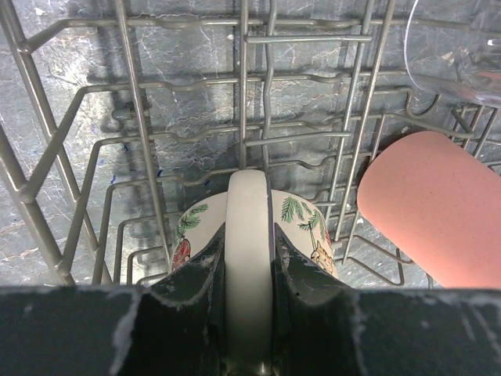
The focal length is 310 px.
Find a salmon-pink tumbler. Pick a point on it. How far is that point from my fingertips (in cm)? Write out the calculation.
Where the fingertips would meet: at (250, 227), depth ≈ 14.9 cm
Salmon-pink tumbler: at (432, 199), depth ≈ 18.4 cm
Forward = object depth - fingertip depth = 18.4 - 14.9 = 3.5 cm
Right of the fingertips ≈ 11.0 cm
Down from the fingertips ≈ -1.2 cm
Straight-line distance = sqrt(forward^2 + right^2 + down^2) = sqrt(3.5^2 + 11.0^2 + (-1.2)^2) = 11.6 cm
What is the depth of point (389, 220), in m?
0.212
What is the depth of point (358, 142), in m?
0.217
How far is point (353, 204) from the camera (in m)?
0.258
